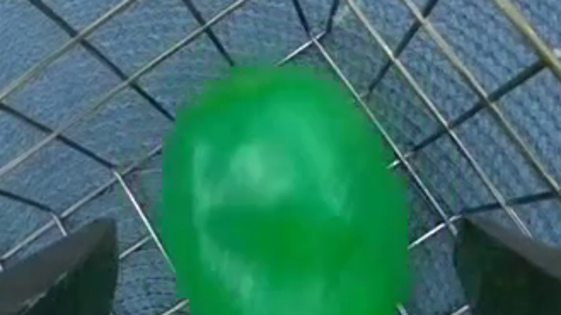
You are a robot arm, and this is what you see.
estimated 3D distance, the spot at [144, 237] to the spot at [224, 307] ... 77mm
estimated depth of the spot at [144, 237] ... 193mm
farther target (the spot at [505, 101], the green round fruit at [282, 227]) ... the spot at [505, 101]
the spot at [508, 288] z-depth ... 93mm
Distance (the spot at [505, 101], the green round fruit at [282, 227]) ... 102mm
the spot at [145, 261] depth (from camera) ... 192mm
the spot at [440, 281] depth (from camera) ... 184mm
